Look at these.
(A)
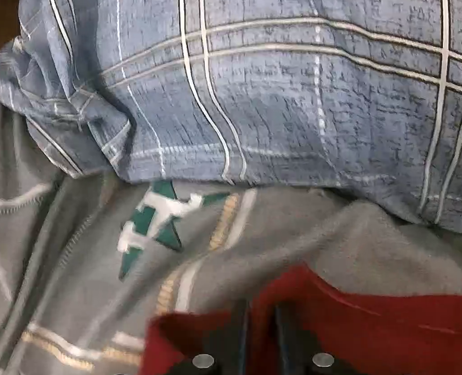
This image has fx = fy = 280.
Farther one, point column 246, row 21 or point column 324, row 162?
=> point column 324, row 162
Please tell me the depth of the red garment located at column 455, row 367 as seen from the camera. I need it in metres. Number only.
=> 0.07
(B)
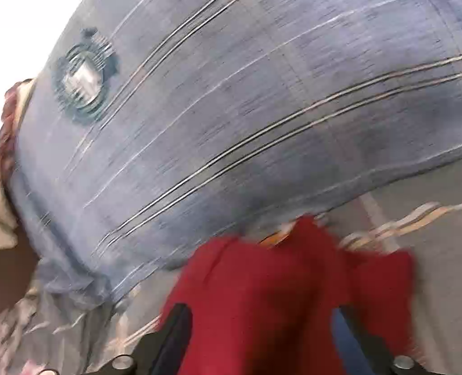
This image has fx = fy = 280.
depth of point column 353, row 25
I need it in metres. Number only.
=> 0.20
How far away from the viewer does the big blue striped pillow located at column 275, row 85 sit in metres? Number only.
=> 0.26
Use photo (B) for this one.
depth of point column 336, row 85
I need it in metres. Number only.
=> 0.23
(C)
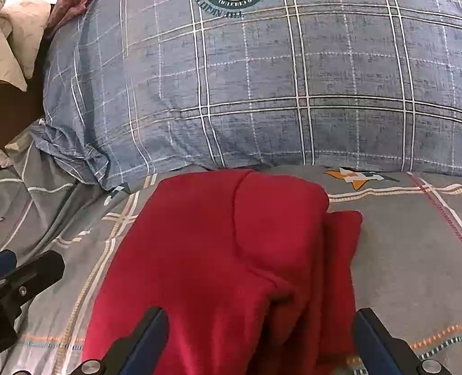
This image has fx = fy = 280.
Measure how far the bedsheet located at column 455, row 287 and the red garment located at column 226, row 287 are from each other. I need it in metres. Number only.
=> 0.18
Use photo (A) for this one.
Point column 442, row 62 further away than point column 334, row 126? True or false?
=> False.
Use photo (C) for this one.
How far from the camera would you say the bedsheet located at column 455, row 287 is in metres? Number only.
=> 0.16
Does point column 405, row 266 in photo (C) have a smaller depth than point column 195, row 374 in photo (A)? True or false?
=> False.
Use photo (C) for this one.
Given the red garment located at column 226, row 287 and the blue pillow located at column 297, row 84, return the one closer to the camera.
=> red garment
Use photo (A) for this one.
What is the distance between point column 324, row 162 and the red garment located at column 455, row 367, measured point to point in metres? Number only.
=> 0.13
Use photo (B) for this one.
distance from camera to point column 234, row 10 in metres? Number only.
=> 0.24
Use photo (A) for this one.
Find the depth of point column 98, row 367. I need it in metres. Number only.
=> 0.13
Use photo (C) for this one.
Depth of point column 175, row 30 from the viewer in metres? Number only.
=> 0.43
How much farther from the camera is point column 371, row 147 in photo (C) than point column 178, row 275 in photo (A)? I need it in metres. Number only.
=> 0.22
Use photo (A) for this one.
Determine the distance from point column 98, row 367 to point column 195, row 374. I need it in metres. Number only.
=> 0.11
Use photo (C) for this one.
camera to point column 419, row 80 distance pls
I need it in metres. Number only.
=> 0.31
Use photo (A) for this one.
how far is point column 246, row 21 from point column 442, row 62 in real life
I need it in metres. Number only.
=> 0.10
